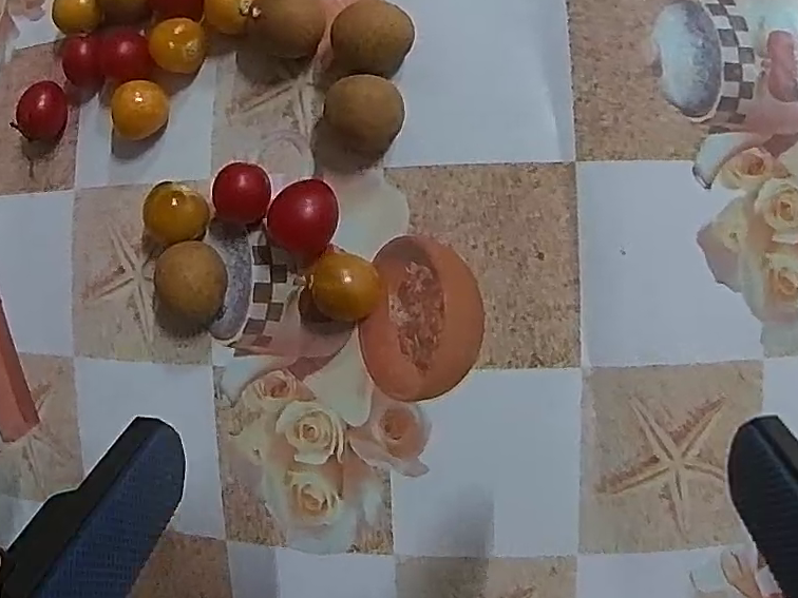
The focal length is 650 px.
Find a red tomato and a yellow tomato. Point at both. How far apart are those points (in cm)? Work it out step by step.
Red tomato: pixel (302, 217), depth ≈ 19.7 cm
Yellow tomato: pixel (173, 41), depth ≈ 20.4 cm
Offset across the image ≈ 8.0 cm
Depth offset = 20.4 - 19.7 = 0.7 cm
Total distance = sqrt(offset across the image^2 + depth offset^2) = sqrt(8.0^2 + 0.7^2) = 8.0 cm
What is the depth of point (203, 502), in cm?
21.1
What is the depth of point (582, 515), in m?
0.199
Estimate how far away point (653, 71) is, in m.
0.206
